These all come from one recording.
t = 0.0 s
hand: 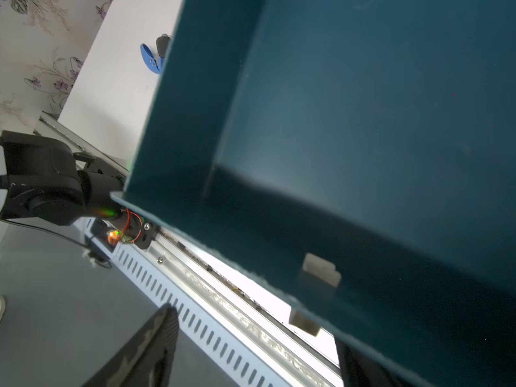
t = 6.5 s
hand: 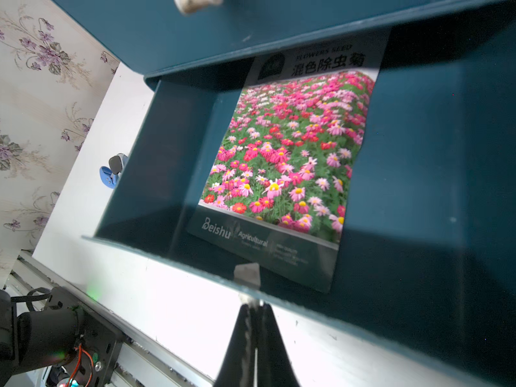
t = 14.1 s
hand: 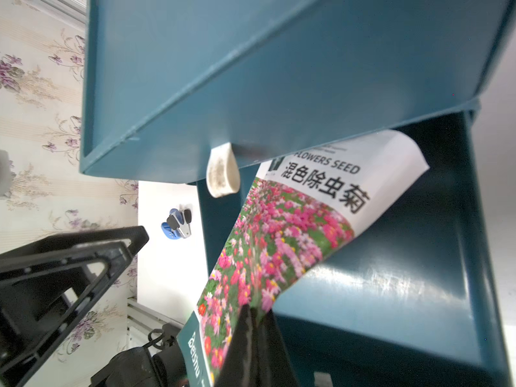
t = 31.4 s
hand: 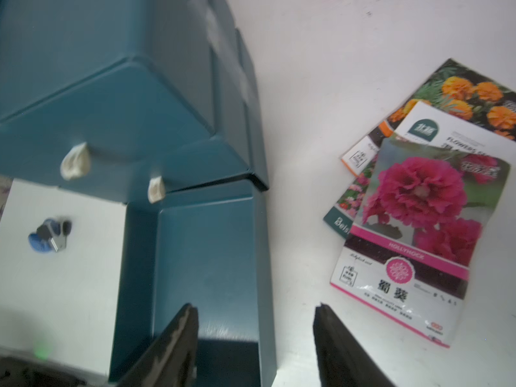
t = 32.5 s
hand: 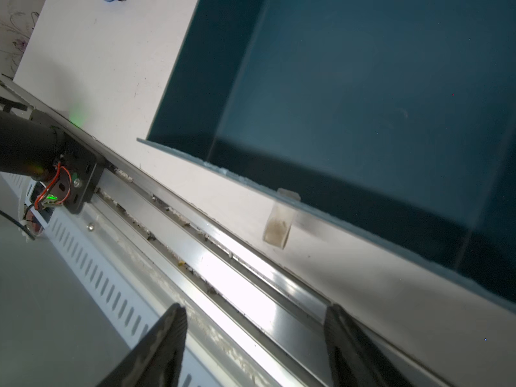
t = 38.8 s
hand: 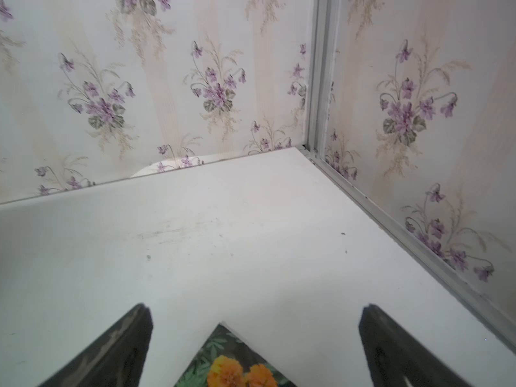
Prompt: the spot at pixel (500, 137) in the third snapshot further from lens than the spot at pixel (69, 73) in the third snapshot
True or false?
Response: false

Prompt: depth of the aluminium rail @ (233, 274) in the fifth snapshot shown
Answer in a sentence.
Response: The camera sees the aluminium rail @ (233, 274) in the fifth snapshot shown at a depth of 16 cm.

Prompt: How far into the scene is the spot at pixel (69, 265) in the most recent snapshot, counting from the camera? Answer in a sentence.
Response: In camera coordinates, the spot at pixel (69, 265) in the most recent snapshot has a depth of 26 cm.

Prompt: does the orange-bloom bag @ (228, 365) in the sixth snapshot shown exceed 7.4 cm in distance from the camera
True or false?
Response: true

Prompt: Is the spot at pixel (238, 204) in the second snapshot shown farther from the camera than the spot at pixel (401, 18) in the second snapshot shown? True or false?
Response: true

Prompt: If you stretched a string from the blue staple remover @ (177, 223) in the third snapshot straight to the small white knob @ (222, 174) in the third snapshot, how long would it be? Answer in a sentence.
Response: The distance from the blue staple remover @ (177, 223) in the third snapshot to the small white knob @ (222, 174) in the third snapshot is 35 cm.

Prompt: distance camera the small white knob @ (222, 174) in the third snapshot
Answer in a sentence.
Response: As far as I can tell, the small white knob @ (222, 174) in the third snapshot is 9 cm from the camera.

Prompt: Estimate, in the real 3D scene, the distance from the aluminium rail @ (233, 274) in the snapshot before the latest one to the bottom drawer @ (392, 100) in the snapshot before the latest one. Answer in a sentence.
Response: The aluminium rail @ (233, 274) in the snapshot before the latest one and the bottom drawer @ (392, 100) in the snapshot before the latest one sit about 15 cm from each other.

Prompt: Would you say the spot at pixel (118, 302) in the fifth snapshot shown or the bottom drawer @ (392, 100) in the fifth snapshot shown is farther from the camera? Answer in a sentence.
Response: Of the spot at pixel (118, 302) in the fifth snapshot shown and the bottom drawer @ (392, 100) in the fifth snapshot shown, the one sitting further away is the spot at pixel (118, 302) in the fifth snapshot shown.

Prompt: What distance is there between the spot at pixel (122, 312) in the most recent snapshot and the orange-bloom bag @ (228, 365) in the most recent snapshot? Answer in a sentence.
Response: The distance from the spot at pixel (122, 312) in the most recent snapshot to the orange-bloom bag @ (228, 365) in the most recent snapshot is 12 cm.

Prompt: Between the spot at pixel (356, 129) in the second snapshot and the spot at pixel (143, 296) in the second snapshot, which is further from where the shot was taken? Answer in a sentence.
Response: Of the spot at pixel (143, 296) in the second snapshot and the spot at pixel (356, 129) in the second snapshot, the one sitting further away is the spot at pixel (143, 296) in the second snapshot.

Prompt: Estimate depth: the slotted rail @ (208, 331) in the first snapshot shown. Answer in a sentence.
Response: Looking through the camera, the slotted rail @ (208, 331) in the first snapshot shown is about 28 cm away.

